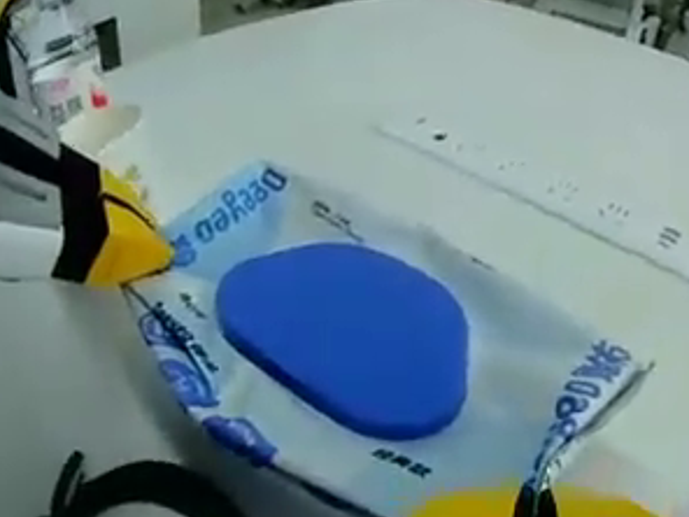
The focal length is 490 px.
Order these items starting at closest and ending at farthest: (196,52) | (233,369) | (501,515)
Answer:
(501,515) < (233,369) < (196,52)

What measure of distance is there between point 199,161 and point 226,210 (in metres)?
0.18

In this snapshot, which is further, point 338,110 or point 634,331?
point 338,110

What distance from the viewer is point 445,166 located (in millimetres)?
361

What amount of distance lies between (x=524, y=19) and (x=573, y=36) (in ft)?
0.34

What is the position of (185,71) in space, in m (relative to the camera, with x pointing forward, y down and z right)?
(0.585, -0.231, -0.222)

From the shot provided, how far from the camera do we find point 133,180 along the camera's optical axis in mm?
272

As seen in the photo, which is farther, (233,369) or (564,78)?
(564,78)

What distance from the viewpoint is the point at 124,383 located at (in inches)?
9.14

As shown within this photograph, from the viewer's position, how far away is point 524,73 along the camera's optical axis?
1.741 ft

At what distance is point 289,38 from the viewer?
66.2cm

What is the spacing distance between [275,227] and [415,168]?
0.17m

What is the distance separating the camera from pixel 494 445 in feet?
0.44

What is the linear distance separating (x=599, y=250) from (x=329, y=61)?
1.351ft

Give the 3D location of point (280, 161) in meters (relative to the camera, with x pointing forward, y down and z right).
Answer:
(0.381, -0.073, -0.053)

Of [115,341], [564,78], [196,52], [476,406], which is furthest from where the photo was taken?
[196,52]

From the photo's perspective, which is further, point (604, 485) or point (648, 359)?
point (648, 359)

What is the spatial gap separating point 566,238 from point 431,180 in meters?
0.11

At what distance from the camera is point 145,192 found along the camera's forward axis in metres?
0.29

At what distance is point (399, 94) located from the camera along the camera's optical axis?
1.557ft

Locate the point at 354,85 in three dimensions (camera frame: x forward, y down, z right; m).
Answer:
(0.498, -0.179, 0.003)

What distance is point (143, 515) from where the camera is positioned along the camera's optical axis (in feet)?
0.59

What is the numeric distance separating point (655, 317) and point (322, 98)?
364 mm
